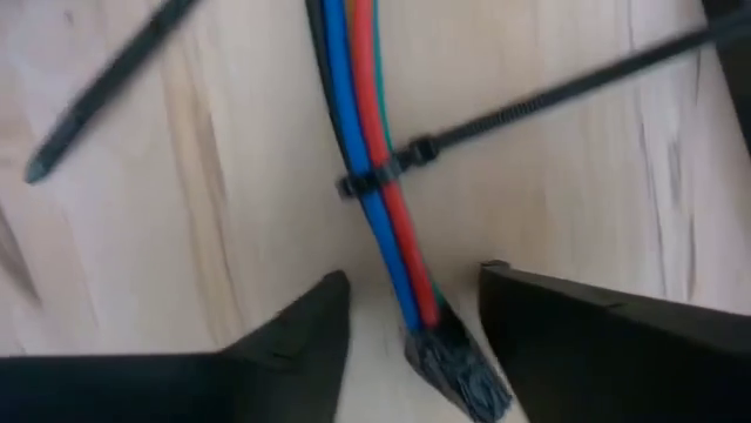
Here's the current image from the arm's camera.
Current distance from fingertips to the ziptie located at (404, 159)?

Roughly 1.4 inches

